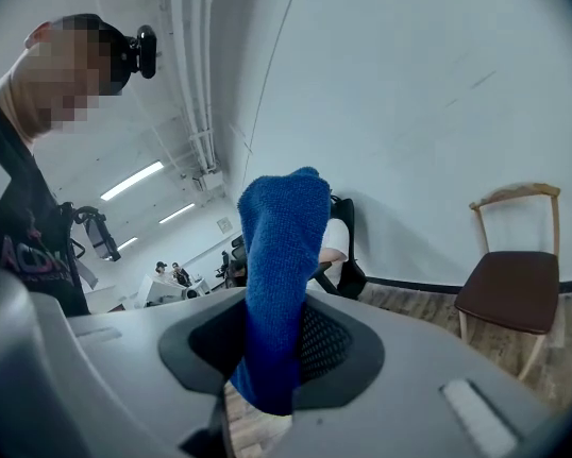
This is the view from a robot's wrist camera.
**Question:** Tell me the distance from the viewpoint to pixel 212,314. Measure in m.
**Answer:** Roughly 0.067m.

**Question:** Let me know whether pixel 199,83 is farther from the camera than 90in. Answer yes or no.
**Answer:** no

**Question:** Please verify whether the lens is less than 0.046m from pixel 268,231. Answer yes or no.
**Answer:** no

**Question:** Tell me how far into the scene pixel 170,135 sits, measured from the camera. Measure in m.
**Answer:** Roughly 2.268m from the viewpoint.

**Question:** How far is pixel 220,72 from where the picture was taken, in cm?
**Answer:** 143.5cm or so.

